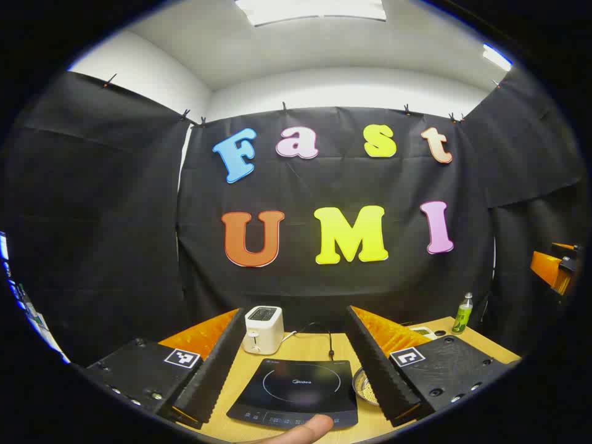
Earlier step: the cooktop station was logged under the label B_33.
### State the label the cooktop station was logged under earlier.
B_33

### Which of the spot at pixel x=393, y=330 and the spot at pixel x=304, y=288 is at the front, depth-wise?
the spot at pixel x=393, y=330

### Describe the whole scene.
A gripper with black and orange jaws reaches over a light wooden table holding a black induction cooktop, a white toaster and a green bottle. A fingertip is at the front edge of the cooktop. Behind the table, black cloth hangs with colourful letters spelling "Fast UMI".

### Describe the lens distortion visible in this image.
Strong fisheye distortion with dark, rounded edges

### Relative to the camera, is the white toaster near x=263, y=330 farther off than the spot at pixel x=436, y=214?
no

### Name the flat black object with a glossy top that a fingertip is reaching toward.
An induction cooktop

